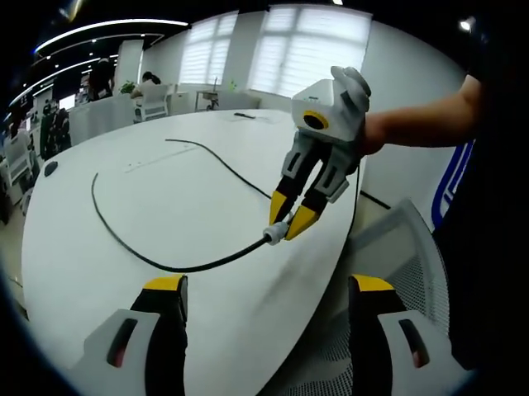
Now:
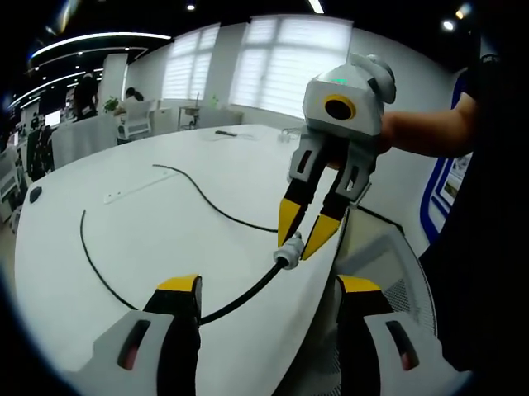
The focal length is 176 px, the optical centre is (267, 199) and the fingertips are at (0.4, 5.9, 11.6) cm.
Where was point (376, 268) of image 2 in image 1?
[391, 241]
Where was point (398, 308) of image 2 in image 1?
[413, 288]
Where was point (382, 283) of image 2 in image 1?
[396, 260]
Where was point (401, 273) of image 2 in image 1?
[416, 247]
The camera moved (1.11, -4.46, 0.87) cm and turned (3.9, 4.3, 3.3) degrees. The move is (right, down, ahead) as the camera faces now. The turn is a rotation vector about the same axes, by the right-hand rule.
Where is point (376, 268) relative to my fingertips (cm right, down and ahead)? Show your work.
In image 1: (391, 241)
Lens distortion: too large to triangulate
Estimated depth ≈ 26.6 cm
Right of the camera ≈ 20.6 cm
Down from the camera ≈ 13.0 cm
Offset = (right, down, depth) - fingertips = (20.6, 13.0, 26.6) - (0.4, 5.9, 11.6) = (20.2, 7.1, 15.0) cm
Would closing now pinch that exact spot? no
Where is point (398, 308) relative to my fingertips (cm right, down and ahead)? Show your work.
In image 1: (413, 288)
Lens distortion: too large to triangulate
Estimated depth ≈ 16.5 cm
Right of the camera ≈ 19.4 cm
Down from the camera ≈ 16.2 cm
Offset = (right, down, depth) - fingertips = (19.4, 16.2, 16.5) - (0.4, 5.9, 11.6) = (19.0, 10.3, 4.9) cm
Would closing now pinch that exact spot? no
